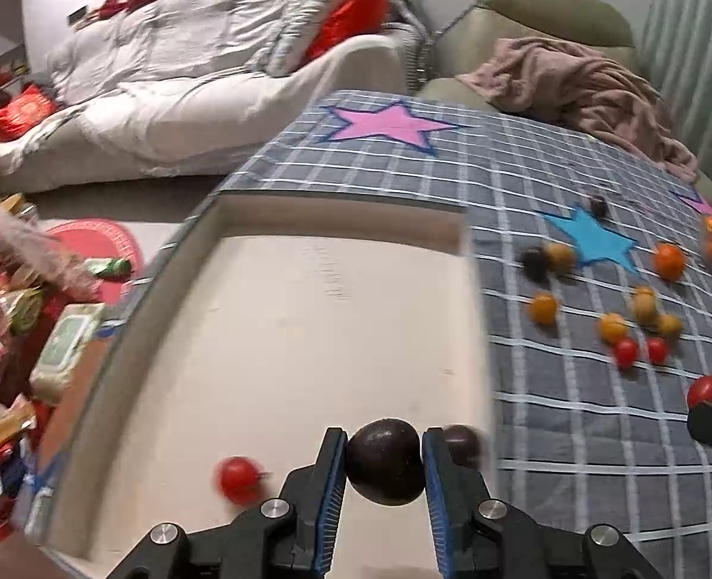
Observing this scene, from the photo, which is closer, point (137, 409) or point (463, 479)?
point (463, 479)

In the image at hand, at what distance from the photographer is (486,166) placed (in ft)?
1.352

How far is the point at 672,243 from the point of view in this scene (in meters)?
0.337

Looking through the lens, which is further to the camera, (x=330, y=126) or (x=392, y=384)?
(x=330, y=126)

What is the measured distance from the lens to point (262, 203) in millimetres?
297

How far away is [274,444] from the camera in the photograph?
174 millimetres

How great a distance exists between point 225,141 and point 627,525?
4.190ft

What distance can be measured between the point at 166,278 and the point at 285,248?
95mm

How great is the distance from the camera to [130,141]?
114.4cm

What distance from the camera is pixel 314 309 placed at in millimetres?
241

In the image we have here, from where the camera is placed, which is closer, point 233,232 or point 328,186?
point 233,232

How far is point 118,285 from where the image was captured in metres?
0.546

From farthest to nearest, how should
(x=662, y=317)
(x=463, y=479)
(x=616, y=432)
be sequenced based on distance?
(x=662, y=317) > (x=616, y=432) > (x=463, y=479)

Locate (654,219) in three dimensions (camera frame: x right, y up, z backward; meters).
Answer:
(0.396, 0.113, -0.374)

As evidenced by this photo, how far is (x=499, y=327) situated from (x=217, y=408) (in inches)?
7.31

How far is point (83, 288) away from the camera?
0.509 meters

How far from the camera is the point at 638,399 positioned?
0.190 m

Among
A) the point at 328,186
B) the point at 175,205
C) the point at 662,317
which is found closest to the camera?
the point at 662,317

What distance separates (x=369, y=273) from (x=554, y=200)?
255 millimetres

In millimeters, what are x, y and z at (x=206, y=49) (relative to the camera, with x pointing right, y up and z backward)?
(-723, 1168, -1388)

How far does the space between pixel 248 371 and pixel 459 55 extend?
58.01 inches

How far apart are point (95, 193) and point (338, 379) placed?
1.940m

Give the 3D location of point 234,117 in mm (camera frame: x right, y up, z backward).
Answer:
(-383, 548, -1027)
